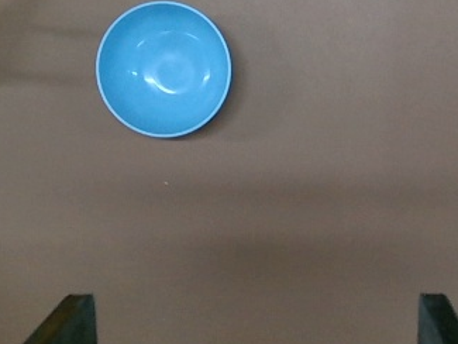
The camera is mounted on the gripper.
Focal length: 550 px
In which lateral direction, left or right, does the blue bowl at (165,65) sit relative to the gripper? left
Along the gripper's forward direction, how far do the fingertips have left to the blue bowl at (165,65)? 16.4 in
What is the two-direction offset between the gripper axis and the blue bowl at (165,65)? 4.9 in left / 2.4 in up
